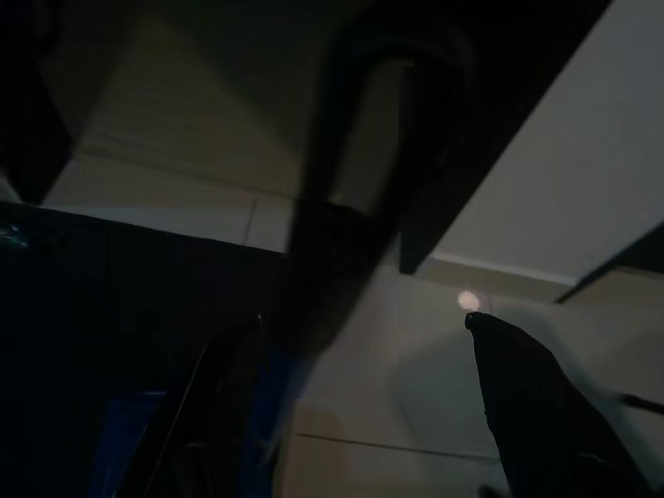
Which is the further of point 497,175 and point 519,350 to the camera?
point 497,175

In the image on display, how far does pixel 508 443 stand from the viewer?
0.294ft

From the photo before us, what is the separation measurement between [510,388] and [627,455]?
0.023 m

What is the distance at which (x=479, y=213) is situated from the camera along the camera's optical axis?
551 mm

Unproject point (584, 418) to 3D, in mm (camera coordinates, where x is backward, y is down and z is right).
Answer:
(-73, 31, 44)

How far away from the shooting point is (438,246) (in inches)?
24.84

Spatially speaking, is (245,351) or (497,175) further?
(497,175)

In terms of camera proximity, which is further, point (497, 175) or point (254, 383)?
point (497, 175)

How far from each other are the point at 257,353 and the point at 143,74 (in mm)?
839

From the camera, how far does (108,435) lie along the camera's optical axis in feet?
1.412

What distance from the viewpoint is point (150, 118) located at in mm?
758

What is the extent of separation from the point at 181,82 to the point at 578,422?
0.855 metres

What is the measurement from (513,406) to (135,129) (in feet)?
2.626

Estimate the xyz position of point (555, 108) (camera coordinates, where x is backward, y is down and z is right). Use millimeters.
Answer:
(-392, -122, 207)

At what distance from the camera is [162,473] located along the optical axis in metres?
0.063

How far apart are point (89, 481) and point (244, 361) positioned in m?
0.438

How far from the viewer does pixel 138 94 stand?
0.773 m

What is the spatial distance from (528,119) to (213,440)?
1.392 ft

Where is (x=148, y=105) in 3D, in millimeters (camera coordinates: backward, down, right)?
(-768, -246, -335)

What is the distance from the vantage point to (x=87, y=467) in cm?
41.4

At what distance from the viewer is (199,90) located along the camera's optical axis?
787mm
